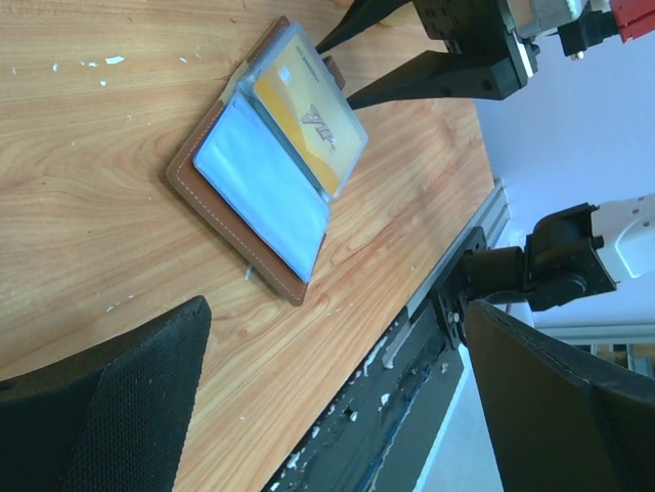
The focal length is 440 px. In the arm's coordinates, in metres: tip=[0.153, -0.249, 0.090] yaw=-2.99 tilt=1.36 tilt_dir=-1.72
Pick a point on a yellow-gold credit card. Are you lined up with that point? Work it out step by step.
Yellow-gold credit card: at (306, 107)
Going straight down, the gripper lands at: (182, 325)
Gap right in the image ≈ 0.050 m
Gap up in the image ≈ 0.137 m
Image right, in the arm's axes = (cos(yaw), sin(yaw)) = (cos(-2.99), sin(-2.99)) = (-0.989, -0.151)
Image up, in the arm's axes = (-sin(yaw), cos(yaw)) = (0.151, -0.989)
Move = gap right * image right + gap up * image up = 0.050 * (-0.989, -0.151) + 0.137 * (0.151, -0.989) = (-0.029, -0.143) m
New position = tip + move = (0.153, -0.249) + (-0.029, -0.143) = (0.124, -0.392) m
Length of the move = sqrt((-0.029)^2 + (-0.143)^2) = 0.146 m
Lined up (within 0.02 m)? 0.146 >= 0.02, so no
